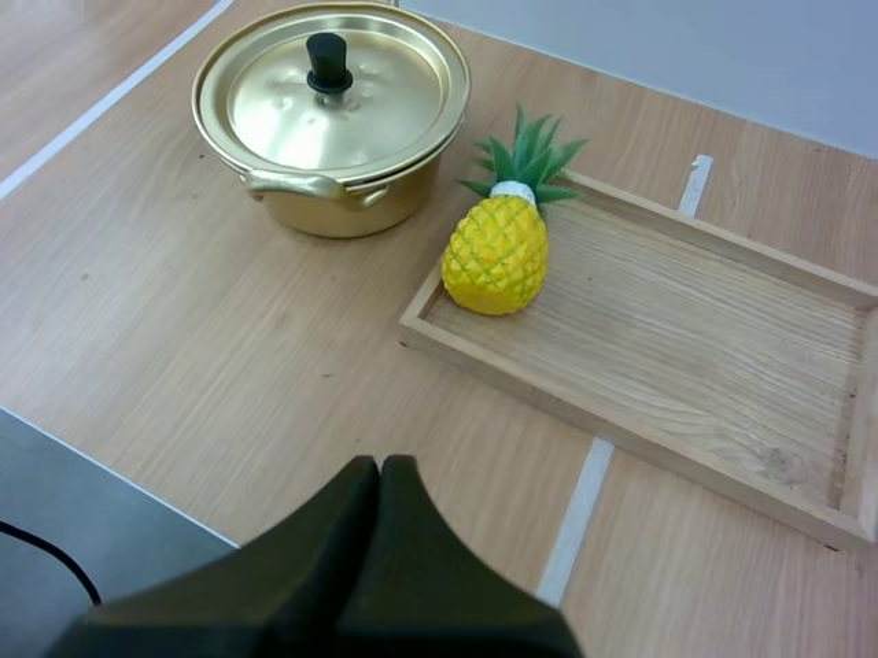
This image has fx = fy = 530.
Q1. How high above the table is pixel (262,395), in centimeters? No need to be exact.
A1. 0

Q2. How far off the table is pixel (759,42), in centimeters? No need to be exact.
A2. 6

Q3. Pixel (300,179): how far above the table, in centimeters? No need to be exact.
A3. 9

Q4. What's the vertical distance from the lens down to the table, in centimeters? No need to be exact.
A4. 29

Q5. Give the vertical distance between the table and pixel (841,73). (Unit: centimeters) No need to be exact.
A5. 5

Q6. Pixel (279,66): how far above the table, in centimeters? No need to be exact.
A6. 7

